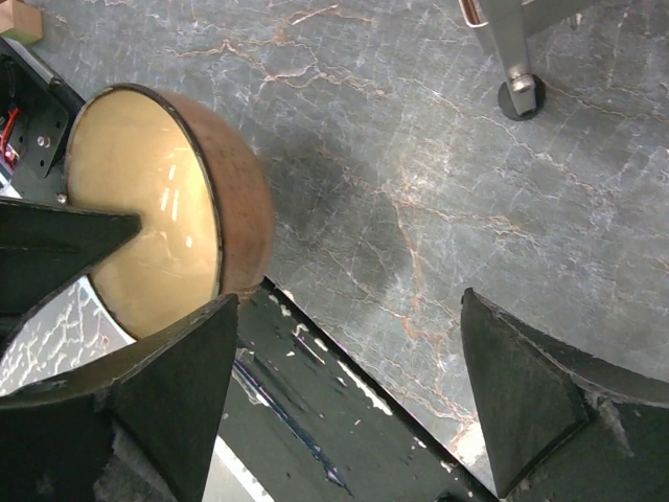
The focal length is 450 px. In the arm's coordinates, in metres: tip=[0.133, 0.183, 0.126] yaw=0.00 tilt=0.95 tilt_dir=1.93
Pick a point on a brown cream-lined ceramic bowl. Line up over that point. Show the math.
Brown cream-lined ceramic bowl: at (162, 164)
Going straight down, the gripper lands at: (443, 278)
Error right in the image ≈ -0.144 m
Error up in the image ≈ 0.065 m
Image right, in the arm's axes = (cos(yaw), sin(yaw)) = (cos(0.00), sin(0.00)) = (1.000, 0.000)
Image up, in the arm's axes = (-sin(yaw), cos(yaw)) = (0.000, 1.000)
Move = error right · image right + error up · image up = -0.144 · (1.000, 0.000) + 0.065 · (0.000, 1.000) = (-0.144, 0.065) m
Target = tip + move = (0.133, 0.183) + (-0.144, 0.065) = (-0.011, 0.248) m
Distance to move = √((-0.144)² + 0.065²) = 0.158 m
Already lined up (within 0.02 m)? 0.158 ≥ 0.02, so no
